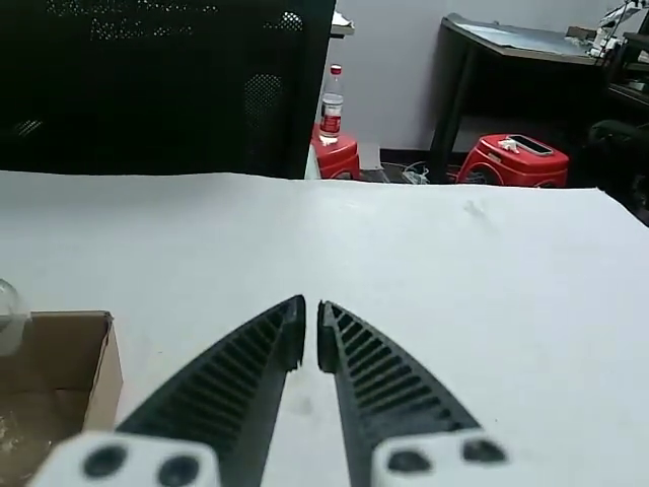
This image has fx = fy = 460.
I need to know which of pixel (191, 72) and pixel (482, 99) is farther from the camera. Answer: pixel (482, 99)
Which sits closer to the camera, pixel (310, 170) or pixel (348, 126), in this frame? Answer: pixel (310, 170)
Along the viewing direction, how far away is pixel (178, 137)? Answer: 0.52m
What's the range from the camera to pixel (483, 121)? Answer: 2.08m
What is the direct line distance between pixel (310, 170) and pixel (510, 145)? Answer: 1.05m
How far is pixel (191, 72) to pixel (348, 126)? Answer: 1.71m
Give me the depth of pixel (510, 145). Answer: 1.55m
